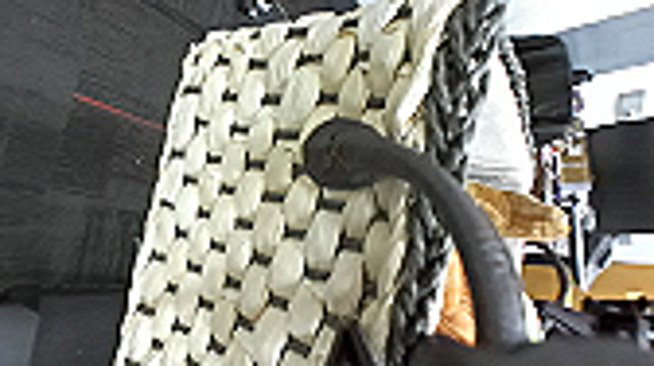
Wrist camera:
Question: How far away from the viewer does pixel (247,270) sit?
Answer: In this image, the depth of pixel (247,270) is roughly 16.9 centimeters.

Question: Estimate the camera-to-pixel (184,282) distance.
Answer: In this image, the depth of pixel (184,282) is roughly 18.9 centimeters.

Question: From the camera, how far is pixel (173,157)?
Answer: The distance from the camera to pixel (173,157) is 20.3 centimeters.

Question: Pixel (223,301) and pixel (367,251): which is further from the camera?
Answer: Comparing pixel (367,251) and pixel (223,301), the more distant object is pixel (223,301).

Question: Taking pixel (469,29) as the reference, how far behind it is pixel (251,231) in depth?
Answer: The depth gap between pixel (469,29) and the farther pixel (251,231) is 4.5 centimeters.

